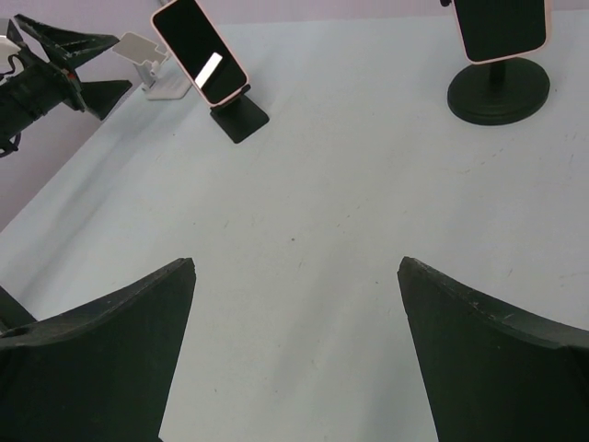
| farther object (pixel column 216, row 289 | pixel column 141, row 106) | Pixel column 141, row 106 |
| direct distance pixel column 216, row 289–pixel column 109, row 224 | 260mm |
| pixel column 501, row 272 depth (from camera) | 329mm |
| camera range to pixel column 109, row 224 | 571mm |
| line length pixel column 48, row 75 to pixel column 256, row 141 | 301mm |
| farther from camera (pixel column 256, row 141 vs pixel column 400, row 378) | Pixel column 256, row 141 |
| estimated depth of pixel column 48, row 75 | 496mm |
